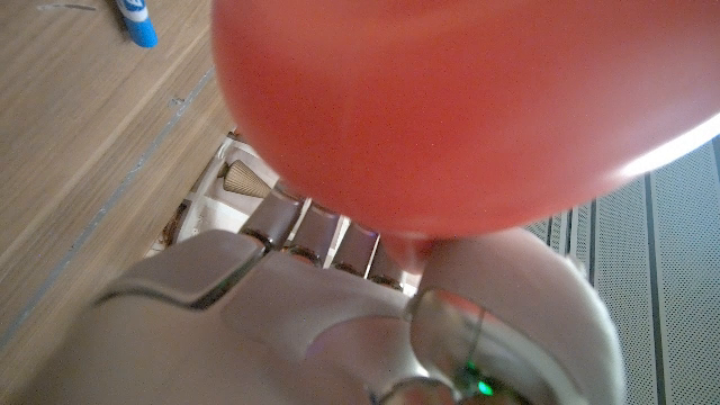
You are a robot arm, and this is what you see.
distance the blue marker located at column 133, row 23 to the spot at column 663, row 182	182 cm.
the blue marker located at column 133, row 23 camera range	19 cm.
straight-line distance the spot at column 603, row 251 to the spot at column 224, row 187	165 cm.
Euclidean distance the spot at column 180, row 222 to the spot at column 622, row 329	168 cm.
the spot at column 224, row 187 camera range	59 cm.
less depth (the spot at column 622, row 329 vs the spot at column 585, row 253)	The spot at column 622, row 329.
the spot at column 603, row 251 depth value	123 cm.
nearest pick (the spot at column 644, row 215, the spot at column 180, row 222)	The spot at column 180, row 222.
